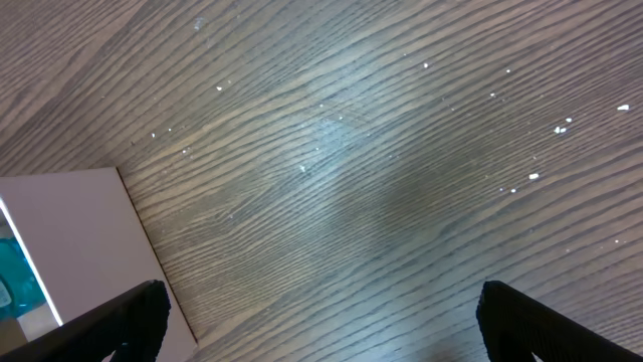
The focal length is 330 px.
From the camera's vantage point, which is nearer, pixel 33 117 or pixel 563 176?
pixel 563 176

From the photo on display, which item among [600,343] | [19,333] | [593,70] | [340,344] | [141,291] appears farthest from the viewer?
[19,333]

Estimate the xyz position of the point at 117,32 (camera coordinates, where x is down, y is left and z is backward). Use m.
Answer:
(-0.131, 0.180, -0.288)

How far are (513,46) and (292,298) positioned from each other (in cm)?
26.8

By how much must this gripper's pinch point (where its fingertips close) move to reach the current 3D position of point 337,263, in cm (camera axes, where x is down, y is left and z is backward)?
(3.7, -1.6, -18.5)

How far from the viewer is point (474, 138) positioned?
25.0 centimetres

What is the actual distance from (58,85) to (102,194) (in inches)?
4.75

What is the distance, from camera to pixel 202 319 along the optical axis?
1.008 feet

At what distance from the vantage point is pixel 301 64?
265 mm

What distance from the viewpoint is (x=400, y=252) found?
0.269 meters

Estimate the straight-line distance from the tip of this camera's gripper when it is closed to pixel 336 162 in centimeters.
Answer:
18.2

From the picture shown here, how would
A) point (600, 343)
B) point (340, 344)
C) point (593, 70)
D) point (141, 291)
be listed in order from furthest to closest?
point (340, 344) > point (593, 70) > point (141, 291) > point (600, 343)

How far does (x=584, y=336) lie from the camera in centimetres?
6.1

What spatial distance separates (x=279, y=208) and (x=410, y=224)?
110mm

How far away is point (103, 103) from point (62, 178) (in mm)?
86

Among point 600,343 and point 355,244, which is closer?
point 600,343

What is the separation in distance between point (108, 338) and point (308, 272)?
0.222 meters

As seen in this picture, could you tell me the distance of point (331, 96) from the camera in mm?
264

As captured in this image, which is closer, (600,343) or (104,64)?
(600,343)

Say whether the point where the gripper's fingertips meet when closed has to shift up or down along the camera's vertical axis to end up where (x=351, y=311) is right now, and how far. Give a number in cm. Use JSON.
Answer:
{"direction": "down", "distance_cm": 7.9}

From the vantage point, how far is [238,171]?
28.4 centimetres

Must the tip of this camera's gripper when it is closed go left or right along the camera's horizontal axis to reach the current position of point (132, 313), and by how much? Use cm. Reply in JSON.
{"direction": "left", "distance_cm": 4.5}

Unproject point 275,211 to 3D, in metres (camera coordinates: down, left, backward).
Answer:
(0.028, 0.037, -0.283)

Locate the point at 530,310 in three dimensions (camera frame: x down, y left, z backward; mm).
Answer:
(29, -48, -72)

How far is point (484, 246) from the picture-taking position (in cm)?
25.8

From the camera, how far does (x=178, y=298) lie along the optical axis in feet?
1.013

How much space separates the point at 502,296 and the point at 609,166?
0.759 feet
